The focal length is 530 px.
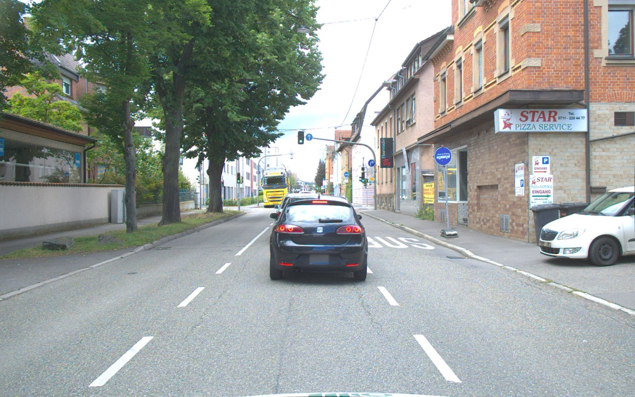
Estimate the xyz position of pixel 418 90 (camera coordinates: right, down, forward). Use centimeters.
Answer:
(531, -556, 2960)

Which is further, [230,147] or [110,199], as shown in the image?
[230,147]

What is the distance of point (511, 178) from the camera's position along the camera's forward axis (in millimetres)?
16343

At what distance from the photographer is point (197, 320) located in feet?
21.8

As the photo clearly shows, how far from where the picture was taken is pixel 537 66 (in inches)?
592

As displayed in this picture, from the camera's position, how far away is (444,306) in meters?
7.49

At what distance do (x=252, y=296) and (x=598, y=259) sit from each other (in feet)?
23.1

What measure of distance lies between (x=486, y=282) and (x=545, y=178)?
21.9ft

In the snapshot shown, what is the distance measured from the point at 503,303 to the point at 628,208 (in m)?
4.86

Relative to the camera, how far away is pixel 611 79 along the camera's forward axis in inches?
594

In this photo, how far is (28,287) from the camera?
9.34 meters

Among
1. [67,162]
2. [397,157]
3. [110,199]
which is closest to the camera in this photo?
[110,199]

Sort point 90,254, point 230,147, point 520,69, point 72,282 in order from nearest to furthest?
point 72,282, point 90,254, point 520,69, point 230,147

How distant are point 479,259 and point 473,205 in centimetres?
721

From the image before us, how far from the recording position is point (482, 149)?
1898 centimetres

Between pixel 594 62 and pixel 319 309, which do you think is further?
pixel 594 62

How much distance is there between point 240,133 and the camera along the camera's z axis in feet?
107

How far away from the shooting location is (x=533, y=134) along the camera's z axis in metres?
15.0

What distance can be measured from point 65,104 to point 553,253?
2883 centimetres

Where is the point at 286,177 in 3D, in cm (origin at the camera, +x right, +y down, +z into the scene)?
(-367, -174, 5411)

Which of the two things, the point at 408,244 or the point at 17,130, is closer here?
the point at 408,244

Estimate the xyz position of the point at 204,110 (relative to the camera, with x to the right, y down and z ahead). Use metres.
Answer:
(-6.35, -4.36, 28.63)

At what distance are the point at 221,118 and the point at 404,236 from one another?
1583cm
